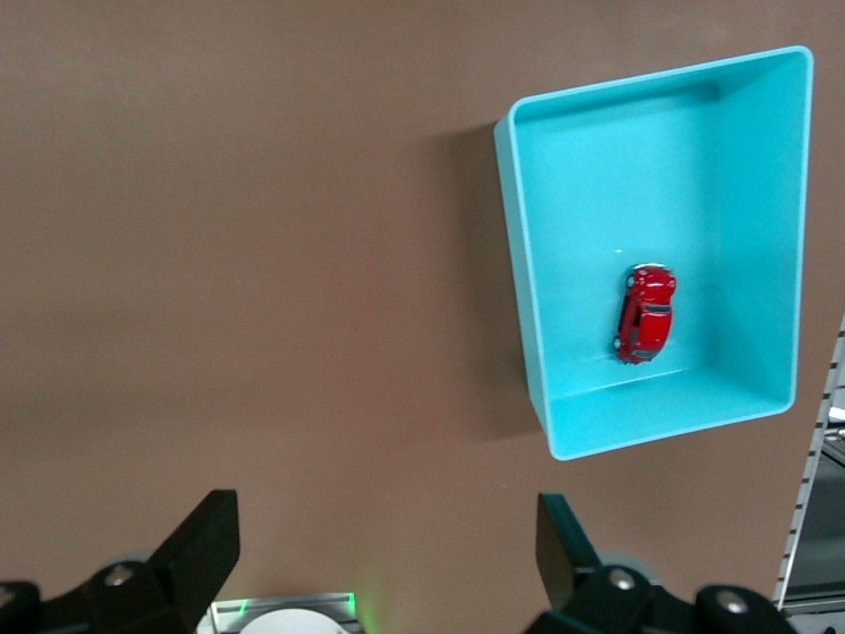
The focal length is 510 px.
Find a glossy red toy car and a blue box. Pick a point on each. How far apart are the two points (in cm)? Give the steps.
Glossy red toy car: pixel (647, 309), depth ≈ 51.5 cm
Blue box: pixel (676, 168), depth ≈ 50.8 cm
Gap across the image ≈ 14.4 cm
Depth gap = 51.5 - 50.8 = 0.7 cm
Straight-line distance = √(gap across the image² + depth gap²) = √(14.4² + 0.7²) = 14.4 cm
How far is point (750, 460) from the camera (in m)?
0.63
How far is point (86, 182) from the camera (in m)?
0.46
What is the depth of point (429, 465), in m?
0.59
